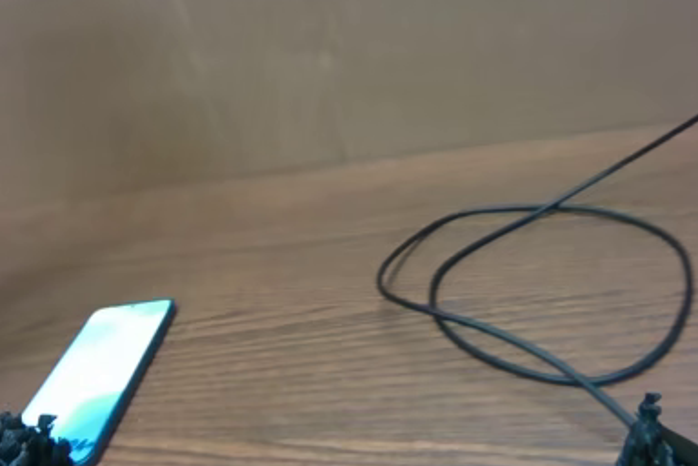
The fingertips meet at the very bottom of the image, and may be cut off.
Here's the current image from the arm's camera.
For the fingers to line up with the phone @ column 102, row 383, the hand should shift 0.162 meters to the left.
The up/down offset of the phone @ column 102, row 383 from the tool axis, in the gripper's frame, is 0.190 meters down.
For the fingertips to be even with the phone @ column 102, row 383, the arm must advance 0.251 meters.
